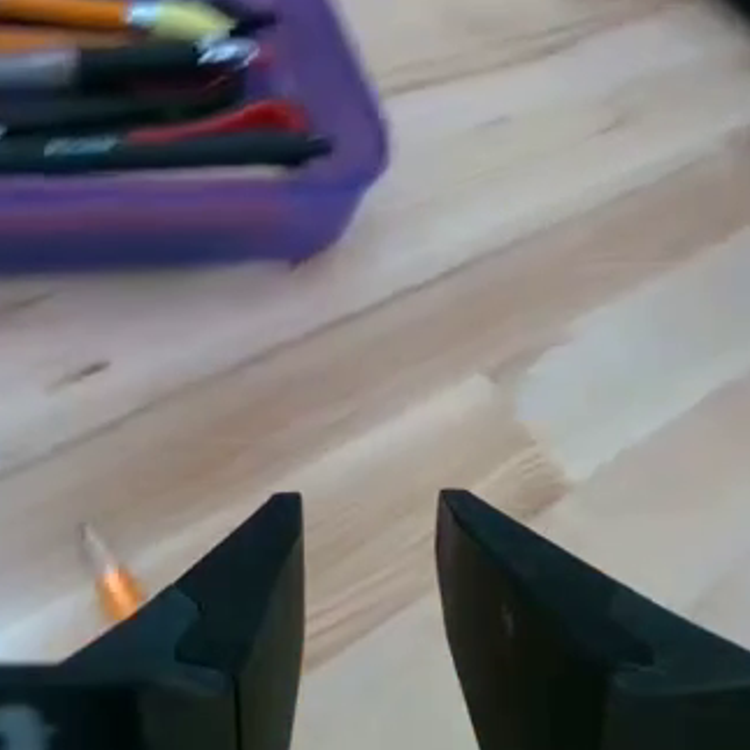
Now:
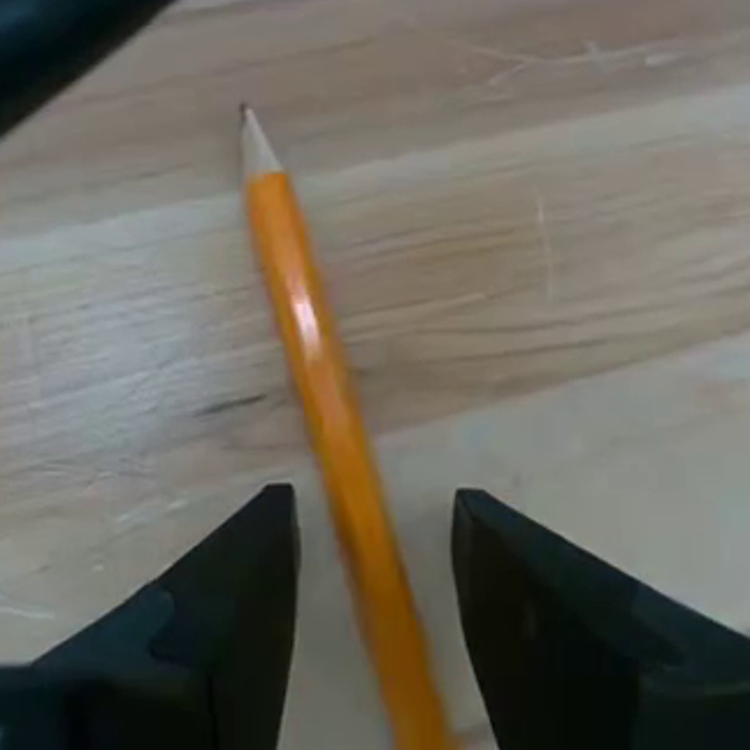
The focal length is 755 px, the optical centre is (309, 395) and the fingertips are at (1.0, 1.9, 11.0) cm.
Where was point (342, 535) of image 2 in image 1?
out of view
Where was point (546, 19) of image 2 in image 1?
[262, 407]
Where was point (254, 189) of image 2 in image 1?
[101, 581]
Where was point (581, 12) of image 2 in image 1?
[284, 397]
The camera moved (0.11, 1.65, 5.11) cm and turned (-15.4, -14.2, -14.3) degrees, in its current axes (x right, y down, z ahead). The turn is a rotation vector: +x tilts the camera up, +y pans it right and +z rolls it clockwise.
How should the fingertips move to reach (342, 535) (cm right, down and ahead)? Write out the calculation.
In image 1: out of view, so can't triangulate
Estimated depth ≈ 9.2 cm
Right of the camera = (x - centre x) * depth / focal length = (342 - 309) * 9.2 / 755 = 0.4 cm
Down from the camera = (y - centre y) * depth / focal length = (535 - 395) * 9.2 / 755 = 1.7 cm
Offset = (right, down, depth) - fingertips = (0.4, 1.7, 9.2) - (1.0, 1.9, 11.0) = (-0.6, -0.2, -1.8) cm
Would the fingertips close on that exact spot? yes
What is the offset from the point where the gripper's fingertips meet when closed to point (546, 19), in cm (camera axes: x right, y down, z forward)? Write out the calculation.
In image 1: (262, 407)
Lens distortion: small
Corrected for the turn = (262, 407) rotated by (15.4, 14.2, 14.3) degrees = (476, 211)
Shift in y = 211 - 19 = 192 px
Pixels from centre = 211 - 395 = -184 px
Depth = (focal length * move down - pixels from centre * move ahead) / shift = (755 * 1.65 - (-184) * 5.11) / 192 = (1245.75 - (-940.24)) / 192 = 2185.99 / 192 = 11.4 cm
Right of the camera = (x - centre x) * depth / focal length = (546 - 309) * 11.4 / 755 = 3.6 cm
Down from the camera = (y - centre y) * depth / focal length = (19 - 395) * 11.4 / 755 = -5.7 cm
Offset = (right, down, depth) - fingertips = (3.6, -5.7, 11.4) - (1.0, 1.9, 11.0) = (2.6, -7.6, 0.4) cm
Would the fingertips close on that exact spot? no
